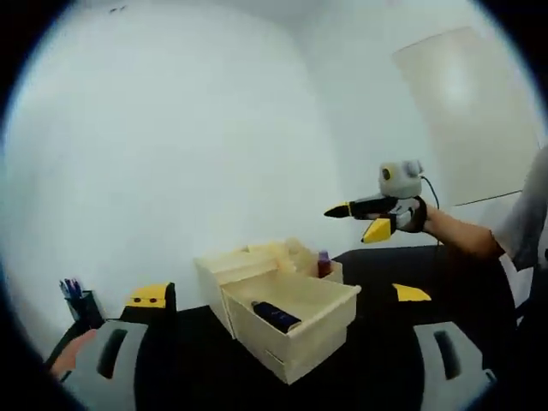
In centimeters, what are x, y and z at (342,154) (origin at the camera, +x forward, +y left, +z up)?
(86.3, -32.8, 25.9)

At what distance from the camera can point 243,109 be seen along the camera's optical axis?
1.986 ft

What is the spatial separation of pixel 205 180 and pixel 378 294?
1.822 feet

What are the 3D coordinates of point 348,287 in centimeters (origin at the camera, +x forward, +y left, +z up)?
(21.9, -9.8, -11.3)

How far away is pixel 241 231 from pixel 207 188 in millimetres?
164

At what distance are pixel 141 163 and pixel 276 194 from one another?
1.498 ft

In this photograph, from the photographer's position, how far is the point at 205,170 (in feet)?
1.649

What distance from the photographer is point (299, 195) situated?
2.301 feet

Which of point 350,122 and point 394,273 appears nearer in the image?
point 394,273

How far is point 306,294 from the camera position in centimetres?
28.9

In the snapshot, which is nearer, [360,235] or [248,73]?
[248,73]

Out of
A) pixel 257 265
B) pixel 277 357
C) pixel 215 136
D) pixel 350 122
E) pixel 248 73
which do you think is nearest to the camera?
pixel 277 357

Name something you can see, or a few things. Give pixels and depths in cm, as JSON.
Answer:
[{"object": "cream drawer", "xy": [295, 334], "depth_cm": 13.8}, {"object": "dark cosmetic bottle", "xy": [276, 315], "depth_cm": 21.6}, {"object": "purple-capped bottle", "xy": [324, 261], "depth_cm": 47.9}]

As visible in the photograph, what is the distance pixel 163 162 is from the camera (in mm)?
428

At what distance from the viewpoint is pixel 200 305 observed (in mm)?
429

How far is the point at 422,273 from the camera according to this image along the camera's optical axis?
36.1 cm

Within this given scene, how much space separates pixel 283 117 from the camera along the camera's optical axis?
717 millimetres

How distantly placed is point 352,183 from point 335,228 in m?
0.237
